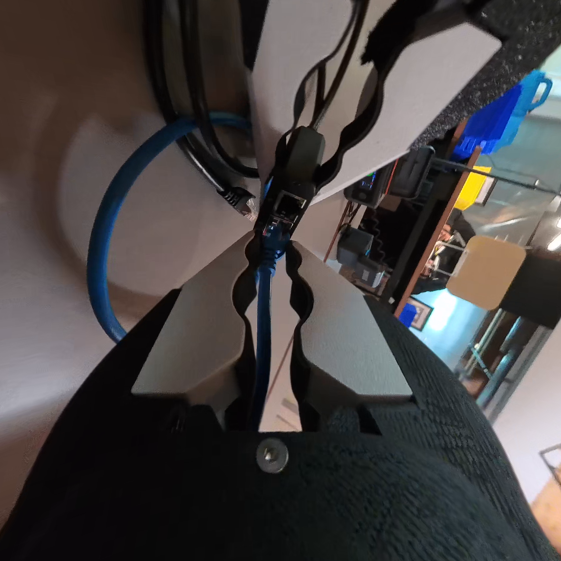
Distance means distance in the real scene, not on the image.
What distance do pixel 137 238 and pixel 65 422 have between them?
0.286 ft

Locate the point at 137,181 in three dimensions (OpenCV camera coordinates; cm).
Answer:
(-6.1, -4.3, 11.4)

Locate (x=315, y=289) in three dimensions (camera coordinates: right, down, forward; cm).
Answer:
(1.2, 0.2, 9.7)

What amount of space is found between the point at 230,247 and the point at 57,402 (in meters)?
0.11

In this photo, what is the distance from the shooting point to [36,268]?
0.318ft

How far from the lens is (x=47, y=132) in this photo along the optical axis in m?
0.08

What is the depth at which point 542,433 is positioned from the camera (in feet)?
10.62

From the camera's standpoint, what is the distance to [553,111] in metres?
2.80

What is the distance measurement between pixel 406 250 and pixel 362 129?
161.3cm

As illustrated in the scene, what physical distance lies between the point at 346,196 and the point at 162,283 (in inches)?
12.07

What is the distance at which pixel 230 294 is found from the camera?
0.09 meters

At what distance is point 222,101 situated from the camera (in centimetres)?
13.3

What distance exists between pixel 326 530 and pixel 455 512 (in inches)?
0.81

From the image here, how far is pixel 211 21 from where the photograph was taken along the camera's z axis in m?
0.11

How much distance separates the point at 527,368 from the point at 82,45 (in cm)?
430.4

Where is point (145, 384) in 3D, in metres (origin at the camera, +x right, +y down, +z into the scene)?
(-0.033, 0.024, 0.068)

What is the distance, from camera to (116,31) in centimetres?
8.4

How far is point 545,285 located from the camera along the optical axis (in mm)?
1259
